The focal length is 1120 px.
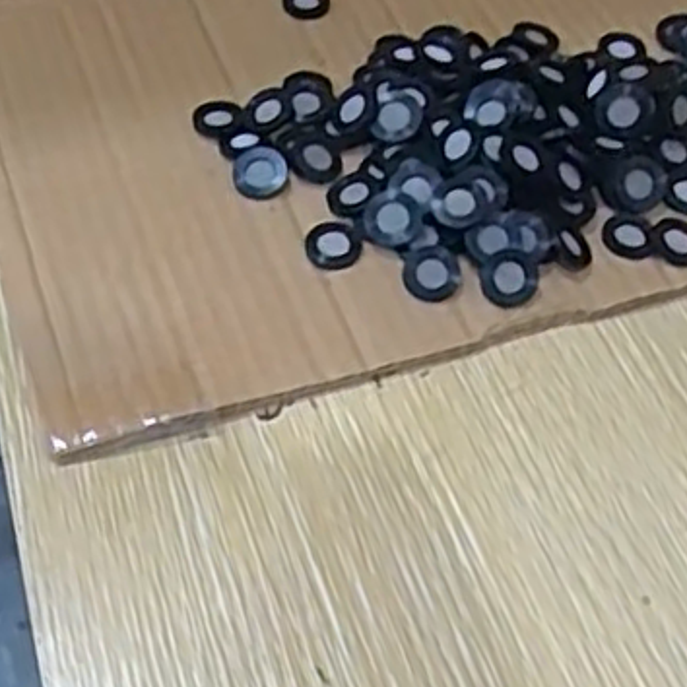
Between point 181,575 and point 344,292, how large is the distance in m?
0.111

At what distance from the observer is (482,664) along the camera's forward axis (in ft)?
0.981

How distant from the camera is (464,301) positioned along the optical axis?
1.203 feet

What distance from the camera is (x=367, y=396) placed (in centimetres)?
34.9

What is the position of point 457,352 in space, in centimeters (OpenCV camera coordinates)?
(3.6, 0.3, 35.8)

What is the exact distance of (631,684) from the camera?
0.300m

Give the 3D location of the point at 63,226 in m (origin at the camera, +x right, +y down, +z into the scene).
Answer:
(-0.094, -0.039, 0.376)

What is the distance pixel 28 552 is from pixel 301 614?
7.7 centimetres

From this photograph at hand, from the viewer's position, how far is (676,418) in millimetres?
354

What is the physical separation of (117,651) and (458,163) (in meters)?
0.194

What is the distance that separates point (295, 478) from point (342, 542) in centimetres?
2.4

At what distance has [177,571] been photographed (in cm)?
30.5

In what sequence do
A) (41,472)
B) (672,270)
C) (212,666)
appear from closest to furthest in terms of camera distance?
(212,666), (41,472), (672,270)

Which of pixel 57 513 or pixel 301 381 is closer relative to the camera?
pixel 57 513

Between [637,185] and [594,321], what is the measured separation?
57 mm

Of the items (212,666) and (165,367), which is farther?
(165,367)

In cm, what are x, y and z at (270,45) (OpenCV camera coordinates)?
(-2.9, -11.7, 44.4)

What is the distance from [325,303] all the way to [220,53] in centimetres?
13.9

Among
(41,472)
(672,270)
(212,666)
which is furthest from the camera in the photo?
(672,270)

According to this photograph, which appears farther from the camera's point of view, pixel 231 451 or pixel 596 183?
pixel 596 183

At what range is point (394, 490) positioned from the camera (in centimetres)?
32.9

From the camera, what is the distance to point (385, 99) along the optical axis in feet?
1.317

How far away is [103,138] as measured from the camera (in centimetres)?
40.7
